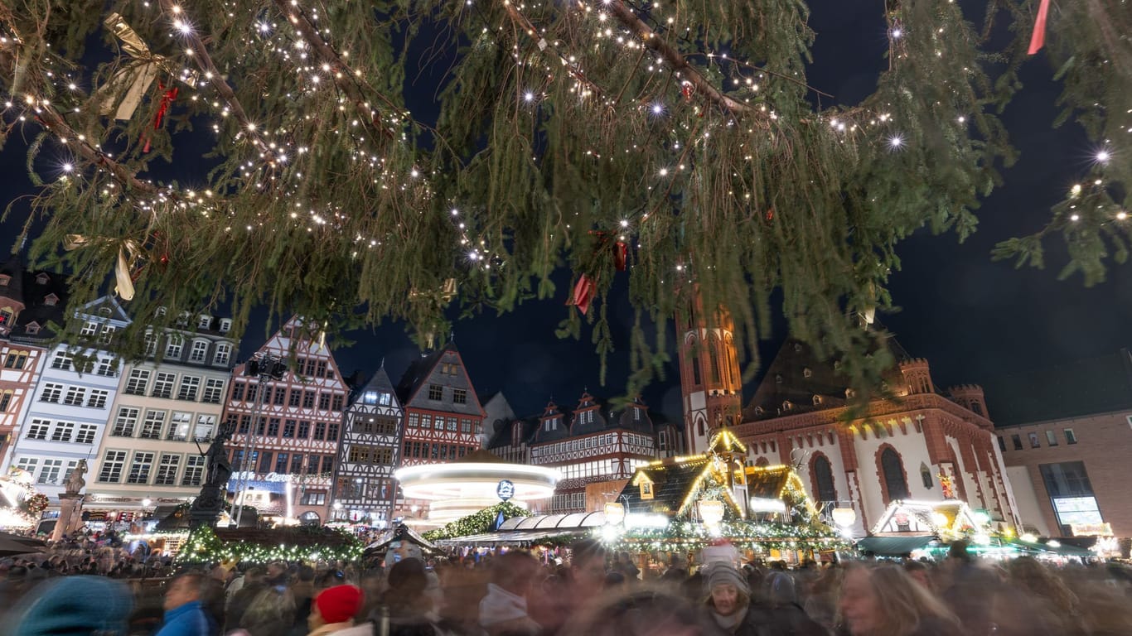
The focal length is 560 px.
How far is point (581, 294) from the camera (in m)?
4.094
